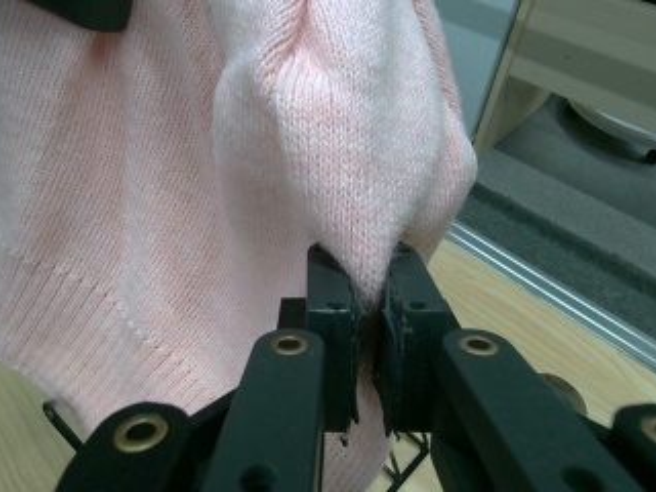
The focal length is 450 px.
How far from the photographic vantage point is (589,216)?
1343mm

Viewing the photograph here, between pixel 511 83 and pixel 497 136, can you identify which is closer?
pixel 511 83

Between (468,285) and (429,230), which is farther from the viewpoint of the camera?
(468,285)

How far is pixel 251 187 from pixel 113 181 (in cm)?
8.1

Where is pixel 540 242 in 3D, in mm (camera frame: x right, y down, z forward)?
(599, -9, 1265)

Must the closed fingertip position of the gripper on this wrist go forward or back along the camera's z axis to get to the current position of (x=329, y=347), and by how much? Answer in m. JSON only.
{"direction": "back", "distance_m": 0.033}

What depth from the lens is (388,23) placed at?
0.09m

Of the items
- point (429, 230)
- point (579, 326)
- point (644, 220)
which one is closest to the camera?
point (429, 230)

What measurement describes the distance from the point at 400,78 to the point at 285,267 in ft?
0.19

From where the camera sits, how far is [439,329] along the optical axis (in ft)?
0.25

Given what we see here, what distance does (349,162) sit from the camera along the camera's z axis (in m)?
0.09

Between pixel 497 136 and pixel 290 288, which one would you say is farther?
pixel 497 136

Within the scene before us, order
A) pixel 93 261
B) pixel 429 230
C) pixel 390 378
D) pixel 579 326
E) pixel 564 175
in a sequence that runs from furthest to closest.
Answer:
pixel 564 175 → pixel 579 326 → pixel 93 261 → pixel 429 230 → pixel 390 378

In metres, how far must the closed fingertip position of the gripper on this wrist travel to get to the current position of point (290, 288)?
0.02

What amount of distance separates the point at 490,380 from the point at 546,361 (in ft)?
1.18

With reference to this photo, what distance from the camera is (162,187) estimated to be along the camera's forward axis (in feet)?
0.53

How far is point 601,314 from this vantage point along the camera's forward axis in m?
1.11

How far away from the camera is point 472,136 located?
1.44 m

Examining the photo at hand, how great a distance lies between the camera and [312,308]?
0.261ft

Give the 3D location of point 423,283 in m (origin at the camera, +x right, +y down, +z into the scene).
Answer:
(0.018, 0.007, 0.087)

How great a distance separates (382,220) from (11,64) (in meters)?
0.12

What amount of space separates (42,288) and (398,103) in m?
0.16

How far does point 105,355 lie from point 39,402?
0.700ft

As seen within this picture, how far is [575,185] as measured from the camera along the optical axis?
1.44 m

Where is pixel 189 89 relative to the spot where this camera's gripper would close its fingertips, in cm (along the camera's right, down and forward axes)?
(-5.0, -5.5, 2.5)

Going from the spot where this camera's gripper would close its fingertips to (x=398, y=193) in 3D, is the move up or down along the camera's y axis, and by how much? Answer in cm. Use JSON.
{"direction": "up", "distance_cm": 1.7}

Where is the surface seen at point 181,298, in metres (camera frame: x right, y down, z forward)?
(-0.056, 0.020, 0.168)
